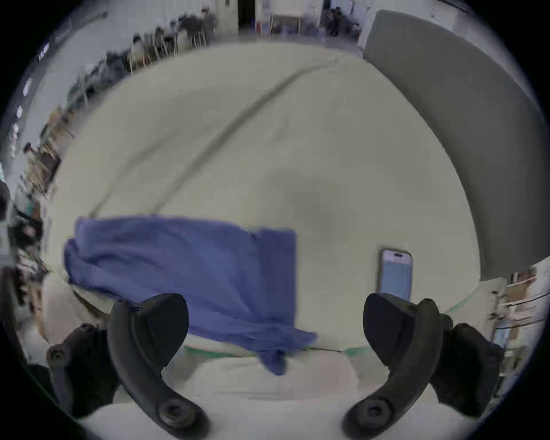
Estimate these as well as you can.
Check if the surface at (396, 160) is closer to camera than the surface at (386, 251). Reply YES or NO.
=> NO.
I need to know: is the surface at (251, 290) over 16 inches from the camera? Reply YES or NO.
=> NO.
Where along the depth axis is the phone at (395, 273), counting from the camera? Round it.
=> About 9 inches.
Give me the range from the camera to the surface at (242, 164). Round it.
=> About 11 inches.
